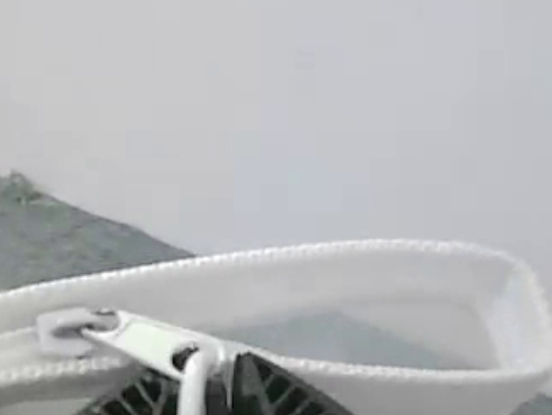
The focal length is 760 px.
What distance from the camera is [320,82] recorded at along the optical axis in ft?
1.529

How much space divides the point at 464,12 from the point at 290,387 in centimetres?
35.0

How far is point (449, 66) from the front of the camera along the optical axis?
1.420 ft

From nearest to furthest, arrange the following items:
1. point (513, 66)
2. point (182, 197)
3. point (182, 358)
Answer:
1. point (182, 358)
2. point (513, 66)
3. point (182, 197)

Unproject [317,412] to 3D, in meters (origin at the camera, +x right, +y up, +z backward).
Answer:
(0.006, -0.028, -0.106)

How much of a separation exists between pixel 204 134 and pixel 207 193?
4.3 cm

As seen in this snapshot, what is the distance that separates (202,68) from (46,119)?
0.456 feet

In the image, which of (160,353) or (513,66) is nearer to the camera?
(160,353)

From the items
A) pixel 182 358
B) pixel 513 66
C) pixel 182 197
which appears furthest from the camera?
pixel 182 197

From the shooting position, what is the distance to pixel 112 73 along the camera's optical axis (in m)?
0.522

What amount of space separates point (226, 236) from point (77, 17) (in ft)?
0.588

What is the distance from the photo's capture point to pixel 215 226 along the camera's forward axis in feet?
1.756

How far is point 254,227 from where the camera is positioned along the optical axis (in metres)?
0.522

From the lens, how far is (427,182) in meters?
0.461

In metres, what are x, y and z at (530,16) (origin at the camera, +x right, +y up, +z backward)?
(0.135, 0.101, -0.405)

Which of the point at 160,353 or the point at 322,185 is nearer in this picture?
the point at 160,353

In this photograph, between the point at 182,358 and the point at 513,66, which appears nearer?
the point at 182,358

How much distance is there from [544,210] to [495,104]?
0.222 ft

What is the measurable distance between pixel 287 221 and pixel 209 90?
0.329 feet

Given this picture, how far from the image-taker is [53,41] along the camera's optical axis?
20.94 inches

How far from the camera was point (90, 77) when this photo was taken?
1.740ft

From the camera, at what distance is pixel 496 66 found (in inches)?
16.60

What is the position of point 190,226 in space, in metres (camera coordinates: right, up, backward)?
(-0.061, -0.013, -0.544)
